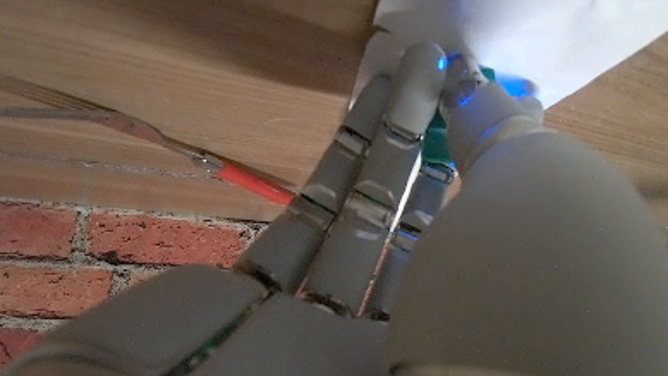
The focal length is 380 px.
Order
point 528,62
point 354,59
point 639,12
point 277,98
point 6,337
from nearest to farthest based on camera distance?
point 639,12, point 528,62, point 354,59, point 277,98, point 6,337

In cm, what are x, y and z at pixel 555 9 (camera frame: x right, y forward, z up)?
(6.0, 9.8, 4.5)

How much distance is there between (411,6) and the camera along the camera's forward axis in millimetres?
107

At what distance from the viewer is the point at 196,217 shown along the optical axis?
0.602 meters

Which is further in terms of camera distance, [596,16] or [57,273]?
[57,273]

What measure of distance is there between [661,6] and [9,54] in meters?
0.218

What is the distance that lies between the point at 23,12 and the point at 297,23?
8.4cm

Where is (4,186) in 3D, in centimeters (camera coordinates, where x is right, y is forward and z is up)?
(-31.8, 46.6, -0.3)

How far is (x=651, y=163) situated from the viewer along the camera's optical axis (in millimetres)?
200

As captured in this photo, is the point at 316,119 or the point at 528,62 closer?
the point at 528,62

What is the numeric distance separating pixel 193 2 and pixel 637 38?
13.1 cm

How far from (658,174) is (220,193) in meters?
0.376

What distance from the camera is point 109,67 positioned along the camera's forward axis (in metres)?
0.175

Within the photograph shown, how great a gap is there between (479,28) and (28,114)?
0.200 metres

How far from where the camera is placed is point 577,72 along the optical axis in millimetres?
120

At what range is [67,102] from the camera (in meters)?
0.217

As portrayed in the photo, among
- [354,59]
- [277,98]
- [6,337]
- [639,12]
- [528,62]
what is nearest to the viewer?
[639,12]

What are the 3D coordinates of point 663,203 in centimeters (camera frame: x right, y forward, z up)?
(28.6, 28.1, -1.0)

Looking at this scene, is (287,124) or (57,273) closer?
(287,124)

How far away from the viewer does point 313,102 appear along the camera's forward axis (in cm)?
18.0

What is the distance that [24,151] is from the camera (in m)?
0.322

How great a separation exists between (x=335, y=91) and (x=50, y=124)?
0.570ft

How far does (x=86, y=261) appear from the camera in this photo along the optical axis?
563mm
